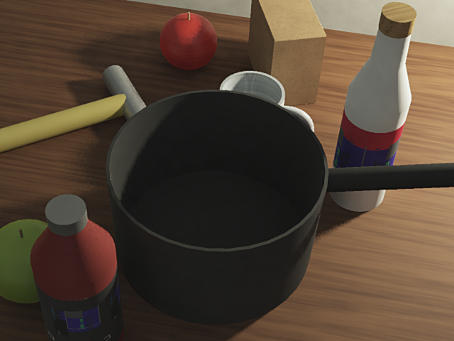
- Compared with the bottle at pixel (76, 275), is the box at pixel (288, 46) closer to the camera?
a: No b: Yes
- a
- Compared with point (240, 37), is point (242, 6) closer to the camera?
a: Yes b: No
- b
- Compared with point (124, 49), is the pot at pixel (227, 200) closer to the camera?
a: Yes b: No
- a
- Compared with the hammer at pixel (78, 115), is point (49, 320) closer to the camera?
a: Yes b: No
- a
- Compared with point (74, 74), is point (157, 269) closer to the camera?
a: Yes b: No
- a
